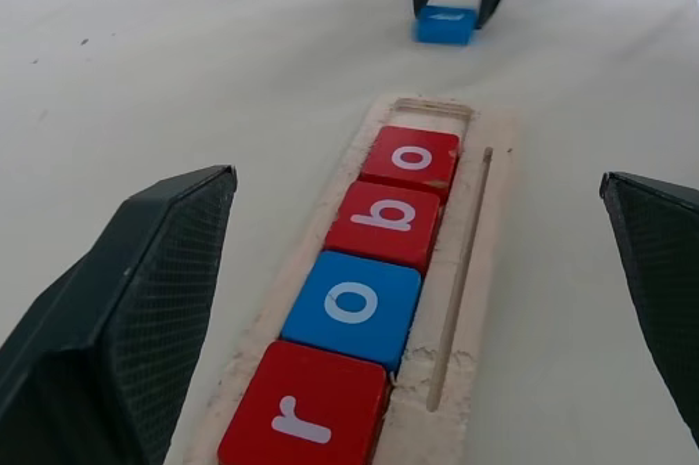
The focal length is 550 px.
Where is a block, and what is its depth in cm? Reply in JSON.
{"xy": [303, 425], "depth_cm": 11.4}
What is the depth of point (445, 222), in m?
0.170
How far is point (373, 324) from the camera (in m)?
0.135
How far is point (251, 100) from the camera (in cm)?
24.2
